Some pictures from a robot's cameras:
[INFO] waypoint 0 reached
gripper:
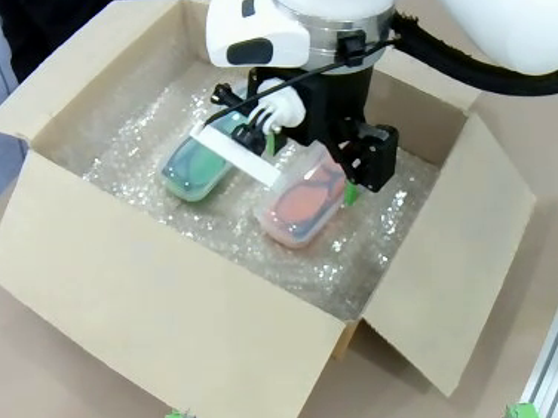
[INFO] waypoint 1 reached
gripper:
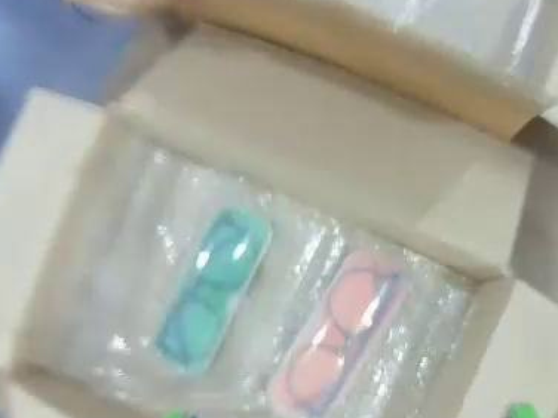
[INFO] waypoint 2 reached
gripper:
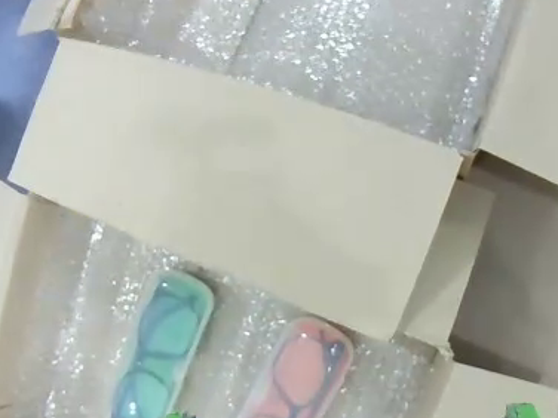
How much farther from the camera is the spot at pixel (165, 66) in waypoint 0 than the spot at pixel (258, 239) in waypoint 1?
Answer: 130 millimetres
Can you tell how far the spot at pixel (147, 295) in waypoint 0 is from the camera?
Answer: about 427 millimetres
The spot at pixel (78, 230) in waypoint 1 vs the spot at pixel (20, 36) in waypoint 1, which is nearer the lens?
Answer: the spot at pixel (78, 230) in waypoint 1
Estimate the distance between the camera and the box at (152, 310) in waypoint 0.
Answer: about 425 millimetres
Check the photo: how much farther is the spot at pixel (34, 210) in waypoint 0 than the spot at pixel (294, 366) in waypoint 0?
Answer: about 75 millimetres
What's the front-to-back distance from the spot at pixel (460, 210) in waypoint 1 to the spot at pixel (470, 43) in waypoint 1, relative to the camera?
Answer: about 83 millimetres
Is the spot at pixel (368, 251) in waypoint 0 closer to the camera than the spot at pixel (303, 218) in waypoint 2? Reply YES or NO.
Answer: NO
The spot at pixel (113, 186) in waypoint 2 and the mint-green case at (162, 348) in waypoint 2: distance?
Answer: about 155 millimetres
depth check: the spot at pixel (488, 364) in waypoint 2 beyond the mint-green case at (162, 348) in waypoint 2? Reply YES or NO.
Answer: NO
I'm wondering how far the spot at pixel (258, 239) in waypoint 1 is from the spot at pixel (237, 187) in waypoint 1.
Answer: about 56 millimetres
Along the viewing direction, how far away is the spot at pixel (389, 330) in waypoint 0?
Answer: about 389 millimetres
